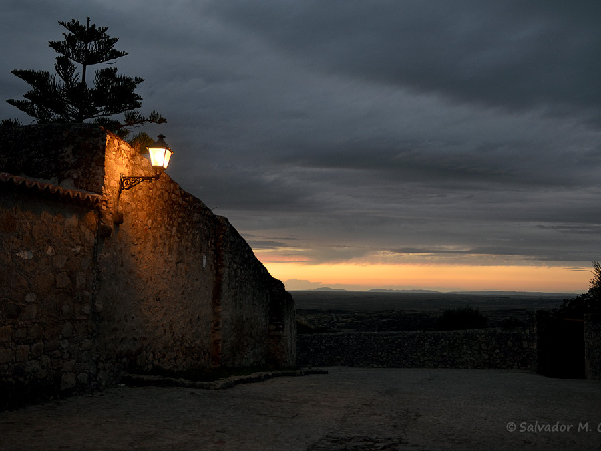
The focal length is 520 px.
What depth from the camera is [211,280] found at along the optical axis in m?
11.4

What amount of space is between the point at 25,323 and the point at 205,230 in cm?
514

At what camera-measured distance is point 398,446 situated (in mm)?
4860

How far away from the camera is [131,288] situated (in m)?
8.34

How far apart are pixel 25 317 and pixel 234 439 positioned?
10.1ft

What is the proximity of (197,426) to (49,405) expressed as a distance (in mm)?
2035

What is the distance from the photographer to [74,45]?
1773 centimetres

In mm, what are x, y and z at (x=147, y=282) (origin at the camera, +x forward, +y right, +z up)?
(8811, -2570, -958)

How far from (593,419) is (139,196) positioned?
7.23 meters

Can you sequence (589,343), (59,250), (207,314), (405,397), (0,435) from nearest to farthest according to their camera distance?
(0,435), (59,250), (405,397), (207,314), (589,343)

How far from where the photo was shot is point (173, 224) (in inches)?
384

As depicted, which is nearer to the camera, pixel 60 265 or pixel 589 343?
pixel 60 265

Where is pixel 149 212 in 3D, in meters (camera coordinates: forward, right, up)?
(8.90, -2.57, 0.23)

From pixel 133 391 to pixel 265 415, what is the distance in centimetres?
234

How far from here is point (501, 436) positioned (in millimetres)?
5216

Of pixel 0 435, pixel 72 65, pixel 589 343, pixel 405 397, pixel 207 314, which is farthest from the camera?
pixel 72 65

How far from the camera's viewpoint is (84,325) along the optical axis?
283 inches

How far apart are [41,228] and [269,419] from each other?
3657 mm

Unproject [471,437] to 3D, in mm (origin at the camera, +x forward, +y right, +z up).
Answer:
(5194, 1736, -2146)

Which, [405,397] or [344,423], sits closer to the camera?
[344,423]

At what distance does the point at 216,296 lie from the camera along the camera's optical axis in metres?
11.5

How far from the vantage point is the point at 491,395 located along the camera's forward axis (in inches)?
334
